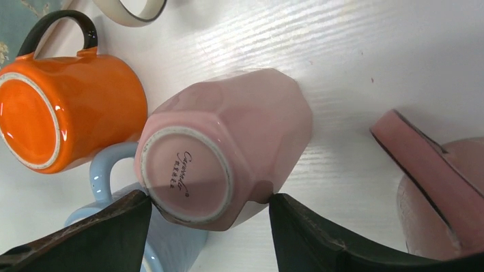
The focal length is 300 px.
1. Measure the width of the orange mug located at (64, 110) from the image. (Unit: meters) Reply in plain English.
Something like 0.11 metres.
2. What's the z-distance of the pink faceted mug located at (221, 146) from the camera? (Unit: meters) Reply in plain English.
Somewhere near 0.11 metres.
